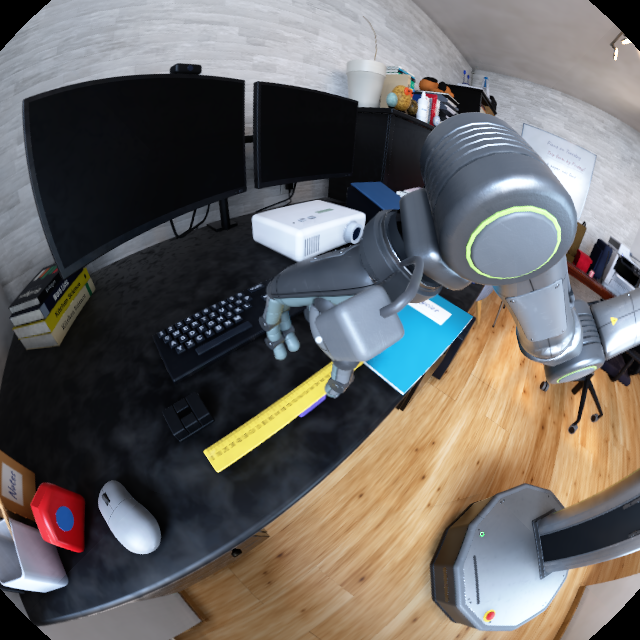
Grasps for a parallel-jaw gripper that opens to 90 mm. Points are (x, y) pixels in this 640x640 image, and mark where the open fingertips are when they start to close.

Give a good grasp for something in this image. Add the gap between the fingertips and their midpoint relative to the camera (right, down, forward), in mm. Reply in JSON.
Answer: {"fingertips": [[174, 443], [210, 400]], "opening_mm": 84, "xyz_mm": [-176, 140, 296]}

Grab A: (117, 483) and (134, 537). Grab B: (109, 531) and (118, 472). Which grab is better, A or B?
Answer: B

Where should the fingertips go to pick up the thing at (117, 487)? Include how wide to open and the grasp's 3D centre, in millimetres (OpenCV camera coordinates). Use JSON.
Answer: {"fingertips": [[112, 535], [146, 493]], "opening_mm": 85, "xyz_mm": [-232, 237, 175]}

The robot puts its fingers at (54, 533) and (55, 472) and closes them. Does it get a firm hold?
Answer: No

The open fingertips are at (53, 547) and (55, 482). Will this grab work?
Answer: Yes

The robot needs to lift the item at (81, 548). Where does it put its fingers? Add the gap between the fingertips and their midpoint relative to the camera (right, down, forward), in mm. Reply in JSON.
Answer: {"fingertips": [[53, 547], [57, 482]], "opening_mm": 90, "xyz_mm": [-318, 232, 106]}

